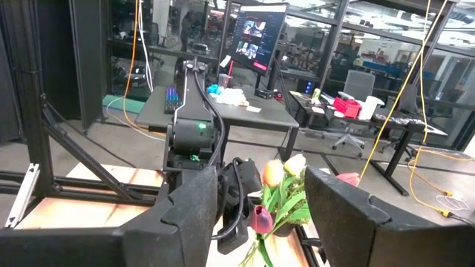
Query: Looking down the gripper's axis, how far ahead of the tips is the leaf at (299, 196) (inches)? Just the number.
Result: 12.9
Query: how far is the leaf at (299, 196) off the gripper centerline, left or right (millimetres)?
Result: 108 to the right
